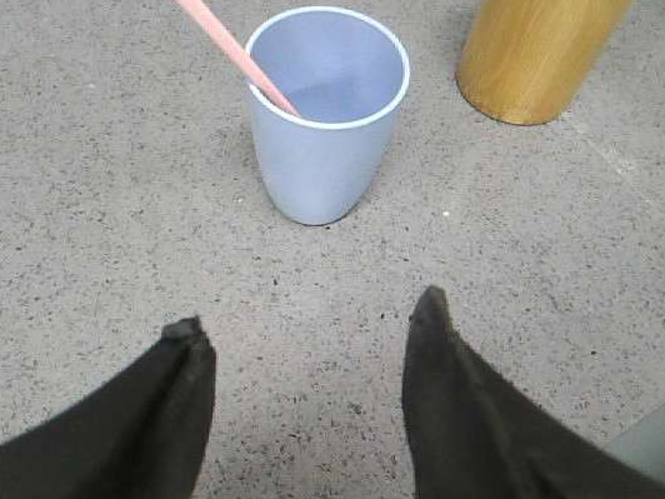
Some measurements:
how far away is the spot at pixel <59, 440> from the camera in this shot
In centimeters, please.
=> Approx. 7.4 centimeters
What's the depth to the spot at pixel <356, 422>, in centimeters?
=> Approx. 30.9 centimeters
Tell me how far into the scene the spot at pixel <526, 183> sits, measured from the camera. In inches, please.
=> Approx. 15.4 inches
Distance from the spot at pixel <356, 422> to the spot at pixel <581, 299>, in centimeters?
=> Approx. 14.9 centimeters
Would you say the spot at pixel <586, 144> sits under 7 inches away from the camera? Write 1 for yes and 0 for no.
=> 0
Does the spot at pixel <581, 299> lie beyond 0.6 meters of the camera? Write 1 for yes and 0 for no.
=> 0
